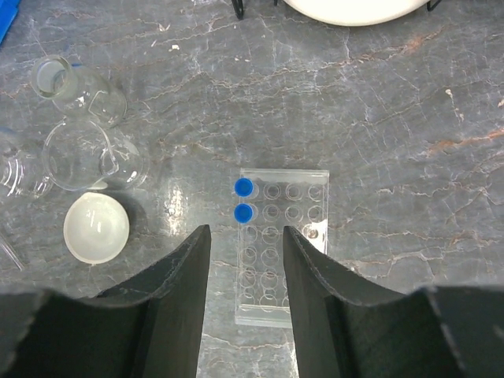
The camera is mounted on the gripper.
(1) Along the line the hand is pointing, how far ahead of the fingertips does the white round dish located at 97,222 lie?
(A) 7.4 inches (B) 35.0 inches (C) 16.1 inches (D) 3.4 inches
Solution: D
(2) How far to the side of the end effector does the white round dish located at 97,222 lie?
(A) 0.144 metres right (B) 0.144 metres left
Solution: B
